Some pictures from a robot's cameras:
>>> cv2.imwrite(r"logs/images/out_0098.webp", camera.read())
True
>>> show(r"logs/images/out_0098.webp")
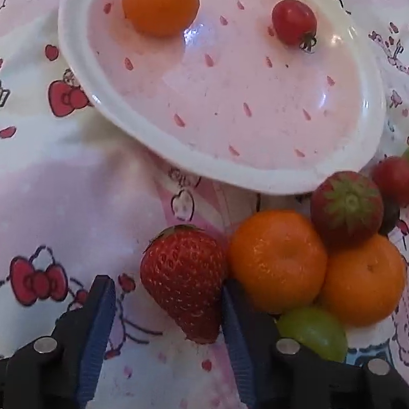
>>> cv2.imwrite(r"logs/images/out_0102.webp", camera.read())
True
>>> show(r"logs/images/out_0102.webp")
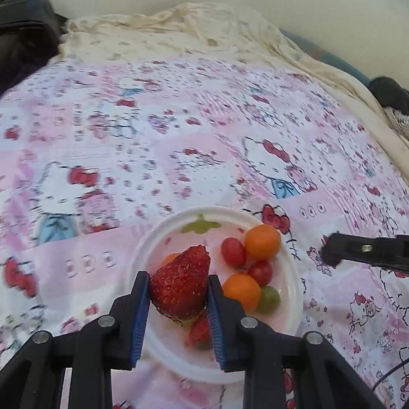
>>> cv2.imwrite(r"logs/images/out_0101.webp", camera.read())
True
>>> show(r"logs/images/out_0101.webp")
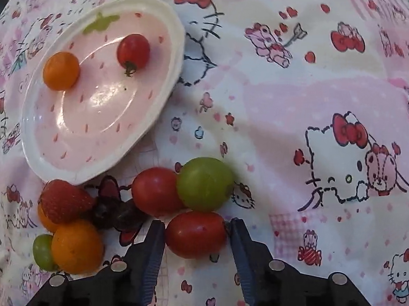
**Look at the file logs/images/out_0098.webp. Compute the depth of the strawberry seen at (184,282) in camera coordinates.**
10.5 cm

